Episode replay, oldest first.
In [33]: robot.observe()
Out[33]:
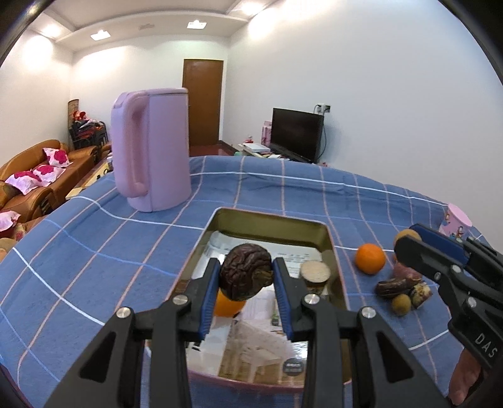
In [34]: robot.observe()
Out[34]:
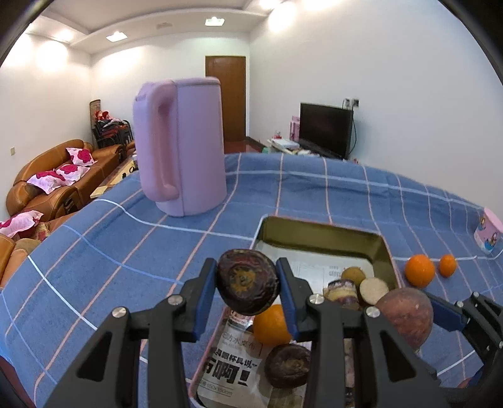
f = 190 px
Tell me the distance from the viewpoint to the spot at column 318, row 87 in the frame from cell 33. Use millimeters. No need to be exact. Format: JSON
{"result_mm": 1436}
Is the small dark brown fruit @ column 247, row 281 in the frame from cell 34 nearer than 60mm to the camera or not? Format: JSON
{"result": false}
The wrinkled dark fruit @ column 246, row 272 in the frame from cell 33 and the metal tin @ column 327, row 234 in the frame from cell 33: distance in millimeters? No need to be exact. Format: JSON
{"result_mm": 159}
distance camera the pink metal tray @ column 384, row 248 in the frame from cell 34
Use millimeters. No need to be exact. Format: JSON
{"result_mm": 169}
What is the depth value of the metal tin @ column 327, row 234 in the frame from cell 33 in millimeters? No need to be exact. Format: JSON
{"result_mm": 224}
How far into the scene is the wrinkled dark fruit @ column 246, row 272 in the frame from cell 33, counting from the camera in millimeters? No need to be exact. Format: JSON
{"result_mm": 102}
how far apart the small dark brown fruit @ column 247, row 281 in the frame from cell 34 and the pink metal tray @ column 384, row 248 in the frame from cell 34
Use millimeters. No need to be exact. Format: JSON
{"result_mm": 166}
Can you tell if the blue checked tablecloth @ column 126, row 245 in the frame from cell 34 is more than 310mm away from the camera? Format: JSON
{"result": false}
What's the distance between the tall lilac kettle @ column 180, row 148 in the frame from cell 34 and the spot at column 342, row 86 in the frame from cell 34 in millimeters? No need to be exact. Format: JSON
{"result_mm": 1837}
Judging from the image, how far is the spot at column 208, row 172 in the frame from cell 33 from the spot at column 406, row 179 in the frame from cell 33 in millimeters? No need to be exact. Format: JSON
{"result_mm": 1243}
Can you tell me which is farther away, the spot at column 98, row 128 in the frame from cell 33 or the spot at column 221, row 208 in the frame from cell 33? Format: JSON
{"result": "spot at column 98, row 128 in the frame from cell 33"}
